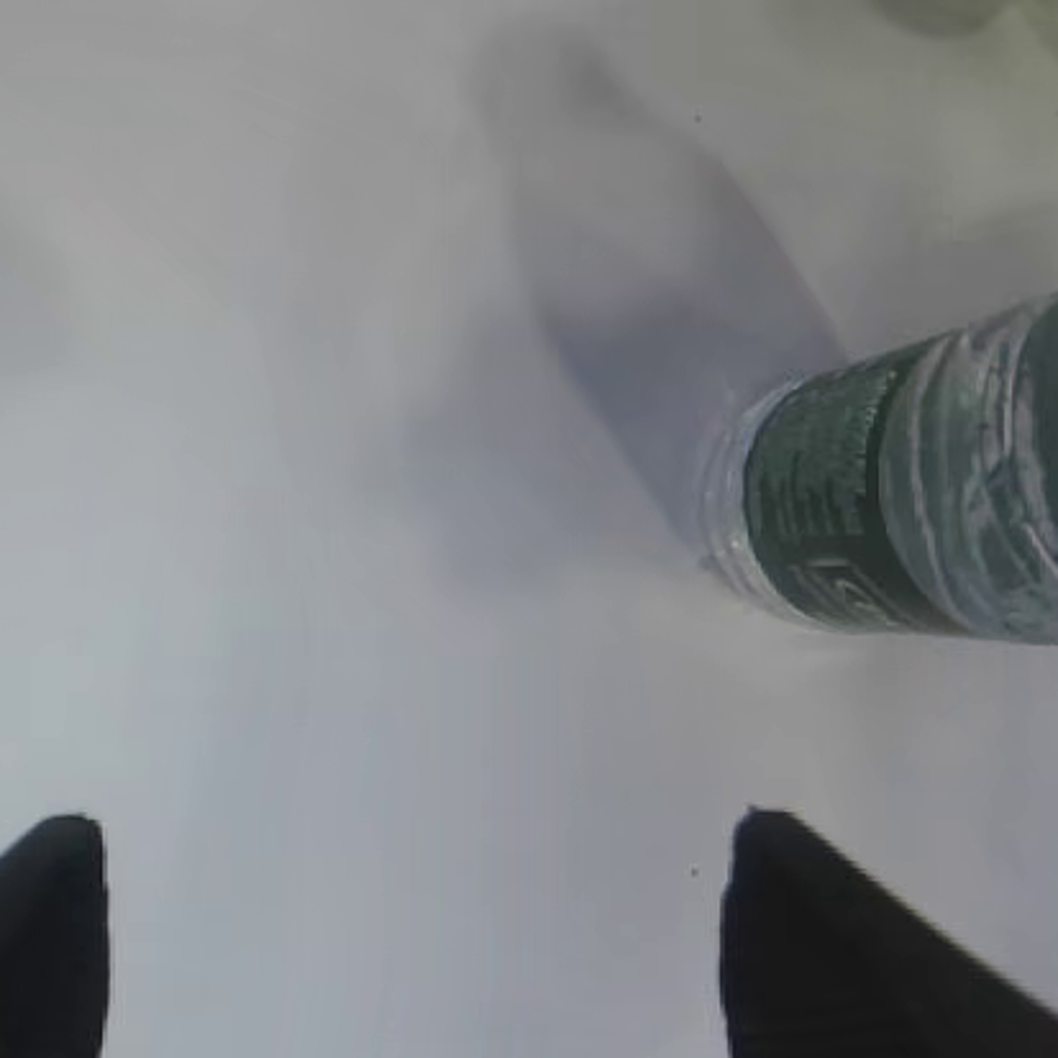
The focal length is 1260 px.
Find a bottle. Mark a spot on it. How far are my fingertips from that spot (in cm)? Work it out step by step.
Where the fingertips would meet: pixel (418, 904), depth ≈ 12.0 cm
Bottle: pixel (995, 480), depth ≈ 19.1 cm
Forward = object depth - fingertip depth = 19.1 - 12.0 = 7.1 cm
Right of the fingertips ≈ 8.8 cm
Down from the fingertips ≈ -4.6 cm
Total distance = √(forward² + right² + down²) = √(7.1² + 8.8² + (-4.6)²) = 12.2 cm
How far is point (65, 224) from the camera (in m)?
0.270
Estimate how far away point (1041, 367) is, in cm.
18.7
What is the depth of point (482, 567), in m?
0.284
